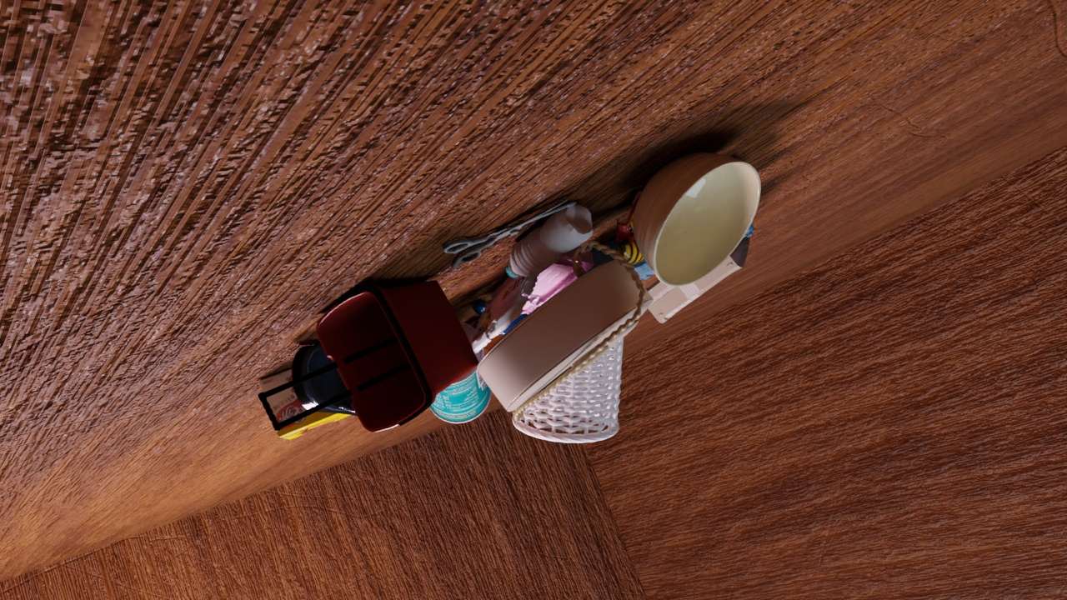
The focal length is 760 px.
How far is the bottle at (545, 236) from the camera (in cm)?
84.3
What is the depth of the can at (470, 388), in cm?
111.1
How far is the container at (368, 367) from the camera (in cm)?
81.2
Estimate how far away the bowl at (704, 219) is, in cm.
81.9
